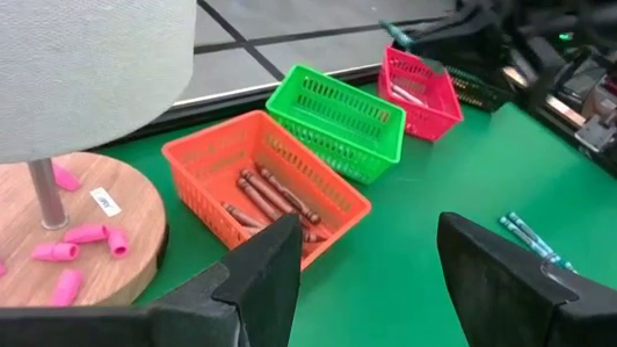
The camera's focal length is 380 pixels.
Input: depth from camera for the surface at x=320, y=231
(in mm)
Output: 343
Input: Compare the surface at x=488, y=253 with the surface at x=120, y=143: which one is closer to the camera?
Output: surface at x=488, y=253
Input: Can you tell if the surface at x=215, y=12 is closer to the camera than the surface at x=85, y=24?
Output: no
Input: Depth estimate for the surface at x=224, y=36, please. (in mm)
Output: 1488
Input: distance from the surface at x=212, y=273 to the surface at x=120, y=143? (in mm)
Output: 324
Input: From the surface at x=320, y=231, how far is the surface at x=85, y=24? (in mm)
Output: 257
Input: How far away from the viewer does the surface at x=212, y=273 sit? (in mm)
Output: 71
